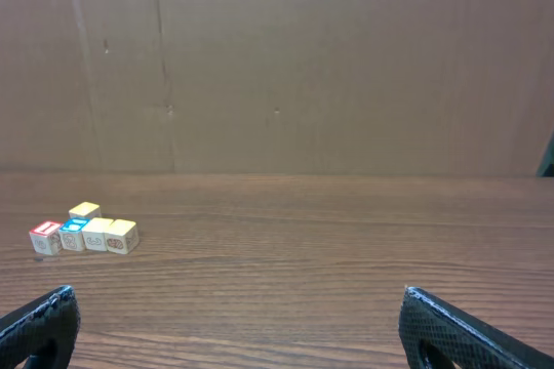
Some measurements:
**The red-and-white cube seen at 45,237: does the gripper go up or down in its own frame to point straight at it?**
Down.

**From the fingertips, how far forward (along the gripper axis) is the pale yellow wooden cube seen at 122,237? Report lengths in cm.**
Approx. 27.1cm.

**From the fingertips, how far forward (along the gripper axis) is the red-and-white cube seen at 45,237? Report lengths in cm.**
Approx. 27.3cm.

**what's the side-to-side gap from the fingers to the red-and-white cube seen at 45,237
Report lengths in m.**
0.240m to the left.

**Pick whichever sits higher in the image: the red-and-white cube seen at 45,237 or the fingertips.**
The red-and-white cube seen at 45,237.

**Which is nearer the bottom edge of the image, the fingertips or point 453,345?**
Point 453,345.

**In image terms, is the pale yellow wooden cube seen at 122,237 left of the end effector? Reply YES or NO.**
YES.

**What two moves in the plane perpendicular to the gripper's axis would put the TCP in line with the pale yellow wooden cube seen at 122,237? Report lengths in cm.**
14.3cm to the left and 15.9cm down.

